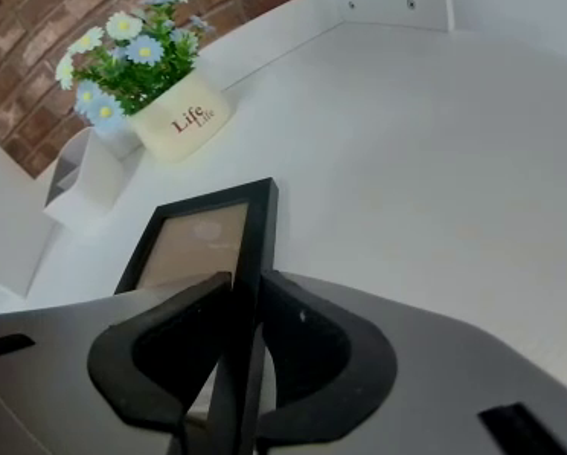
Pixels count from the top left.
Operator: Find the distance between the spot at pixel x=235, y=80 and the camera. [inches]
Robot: about 12.9in
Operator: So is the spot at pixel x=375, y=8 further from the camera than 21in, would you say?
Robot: no
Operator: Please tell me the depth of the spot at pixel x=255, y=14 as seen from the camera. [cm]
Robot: about 31.2cm
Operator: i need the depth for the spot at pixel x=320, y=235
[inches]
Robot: about 5.4in
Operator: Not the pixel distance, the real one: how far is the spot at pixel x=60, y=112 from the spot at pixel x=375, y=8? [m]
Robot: about 0.613m
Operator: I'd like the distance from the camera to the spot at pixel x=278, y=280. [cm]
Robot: about 10.8cm
